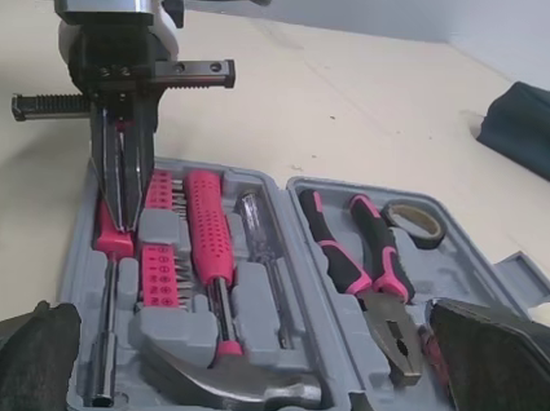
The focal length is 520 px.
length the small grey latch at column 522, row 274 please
My estimate is 35 millimeters.
